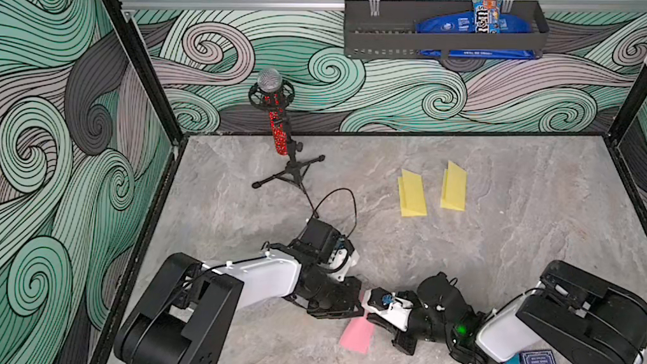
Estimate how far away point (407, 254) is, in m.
1.004
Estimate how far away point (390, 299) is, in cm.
77.6
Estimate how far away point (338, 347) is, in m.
0.874
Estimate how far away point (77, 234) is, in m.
0.873
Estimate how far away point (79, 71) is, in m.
0.883
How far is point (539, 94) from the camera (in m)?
1.189
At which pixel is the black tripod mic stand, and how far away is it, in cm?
(277, 94), 97.9 cm
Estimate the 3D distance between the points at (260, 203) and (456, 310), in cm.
55.7
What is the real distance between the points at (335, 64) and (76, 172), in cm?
59.1
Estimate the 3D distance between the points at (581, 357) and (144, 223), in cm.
99.5
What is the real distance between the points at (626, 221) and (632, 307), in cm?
61.1
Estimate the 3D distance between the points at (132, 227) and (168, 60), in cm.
40.4
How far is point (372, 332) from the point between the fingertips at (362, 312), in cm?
4.7
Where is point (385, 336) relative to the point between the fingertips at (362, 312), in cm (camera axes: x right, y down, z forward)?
4.6, 3.8, -2.7
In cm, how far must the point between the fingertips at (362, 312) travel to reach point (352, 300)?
10.7
